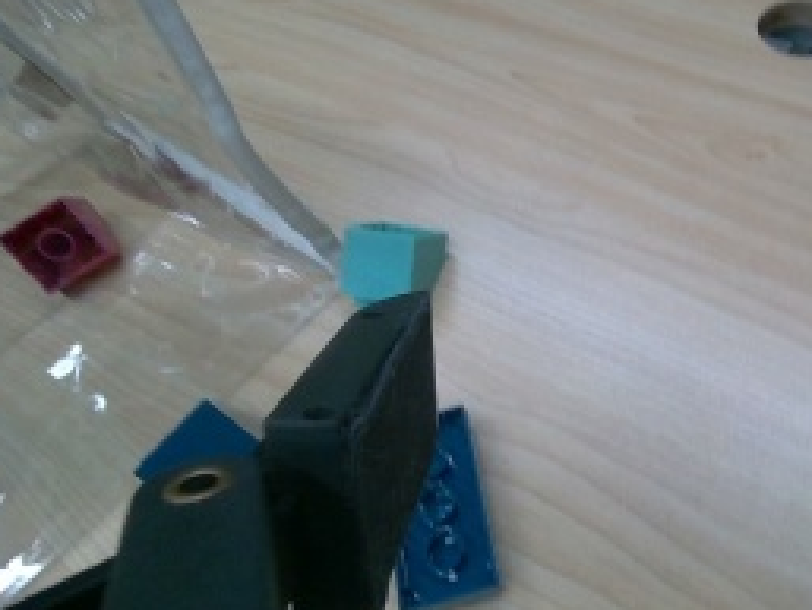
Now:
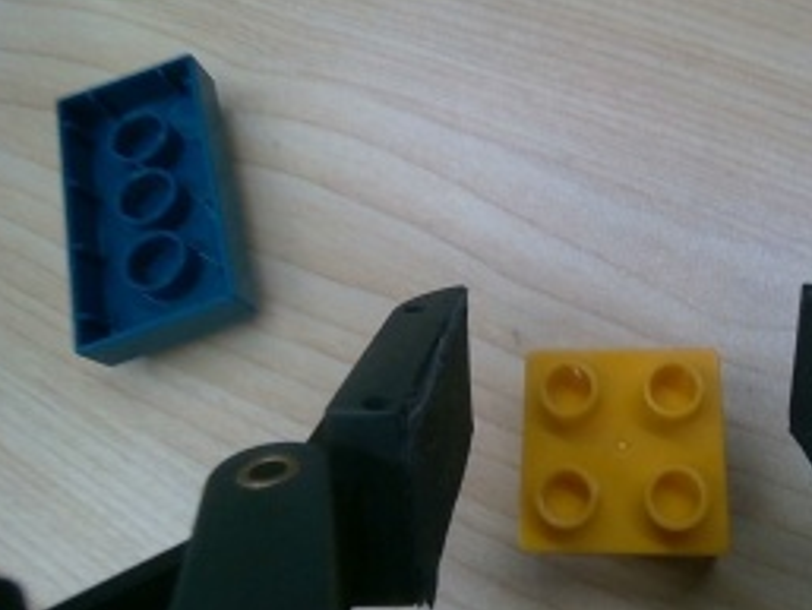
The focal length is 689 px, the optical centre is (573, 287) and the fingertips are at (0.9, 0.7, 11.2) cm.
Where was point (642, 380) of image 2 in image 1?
out of view
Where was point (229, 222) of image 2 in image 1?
[486, 525]
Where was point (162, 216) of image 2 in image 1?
[445, 517]
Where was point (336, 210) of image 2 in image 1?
[547, 515]
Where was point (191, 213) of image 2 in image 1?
[459, 513]
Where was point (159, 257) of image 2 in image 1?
[443, 546]
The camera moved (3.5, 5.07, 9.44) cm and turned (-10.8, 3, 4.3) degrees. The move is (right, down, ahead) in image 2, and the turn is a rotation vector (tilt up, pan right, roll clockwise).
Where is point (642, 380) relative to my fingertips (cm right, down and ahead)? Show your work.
In image 1: out of view, so can't triangulate
Depth ~ 10.9 cm
Right of the camera = (x - centre x) * depth / focal length = (642 - 573) * 10.9 / 689 = 1.1 cm
Down from the camera = (y - centre y) * depth / focal length = (380 - 287) * 10.9 / 689 = 1.5 cm
From the fingertips = (right, down, depth) - fingertips = (1.1, 1.5, 10.9) - (0.9, 0.7, 11.2) = (0.2, 0.8, -0.3) cm
Would closing now pinch that exact spot? yes
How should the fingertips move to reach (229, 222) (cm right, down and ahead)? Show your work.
In image 1: (486, 525)
Lens distortion: small
Corrected for the turn = (486, 525) rotated by (10.8, -3, -4.3) degrees = (467, 395)
Shift in x = 467 - 229 = 238 px
Pixels from centre = 467 - 573 = -106 px
Depth = (focal length * move right - pixels from centre * move ahead) / shift = (689 * 3.5 - (-106) * 9.44) / 238 = (2411.5 - (-1000.64)) / 238 = 3412.14 / 238 = 14.3 cm
Right of the camera = (x - centre x) * depth / focal length = (229 - 573) * 14.3 / 689 = -7.1 cm
Down from the camera = (y - centre y) * depth / focal length = (222 - 287) * 14.3 / 689 = -1.3 cm
From the fingertips = (right, down, depth) - fingertips = (-7.1, -1.3, 14.3) - (0.9, 0.7, 11.2) = (-8.0, -2.0, 3.1) cm
Would closing now pinch that exact spot? no
